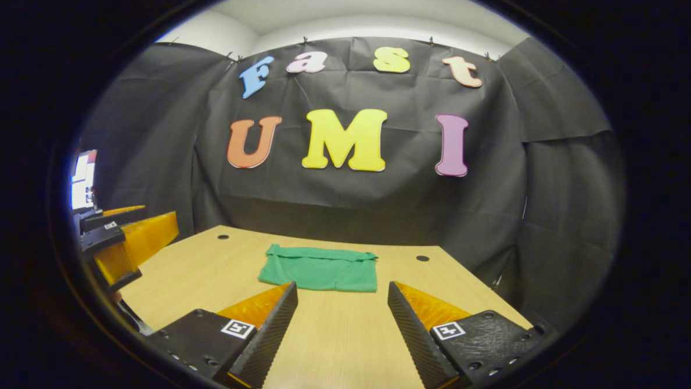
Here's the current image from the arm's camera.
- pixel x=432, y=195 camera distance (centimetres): 70.3
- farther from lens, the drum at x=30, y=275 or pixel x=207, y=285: Not in this picture.
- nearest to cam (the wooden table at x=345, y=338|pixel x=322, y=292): wooden table at x=345, y=338
